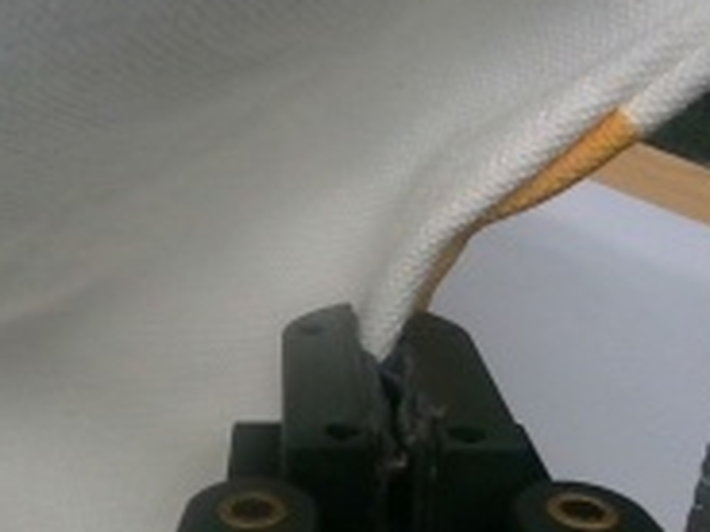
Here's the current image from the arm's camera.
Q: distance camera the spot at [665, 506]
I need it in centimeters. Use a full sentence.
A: The spot at [665, 506] appears at a camera distance of 29.1cm.
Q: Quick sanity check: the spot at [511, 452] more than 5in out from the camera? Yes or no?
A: No.
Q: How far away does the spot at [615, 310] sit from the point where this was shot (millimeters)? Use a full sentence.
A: Measured from the camera, the spot at [615, 310] is 354mm away.
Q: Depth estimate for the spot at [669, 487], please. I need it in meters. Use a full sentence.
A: The depth of the spot at [669, 487] is 0.298m.
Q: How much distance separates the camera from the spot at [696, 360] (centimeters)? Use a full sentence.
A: The range from the camera to the spot at [696, 360] is 34.2cm.
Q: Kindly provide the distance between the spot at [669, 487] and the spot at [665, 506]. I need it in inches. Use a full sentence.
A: The estimated distance from the spot at [665, 506] to the spot at [669, 487] is 0.3in.
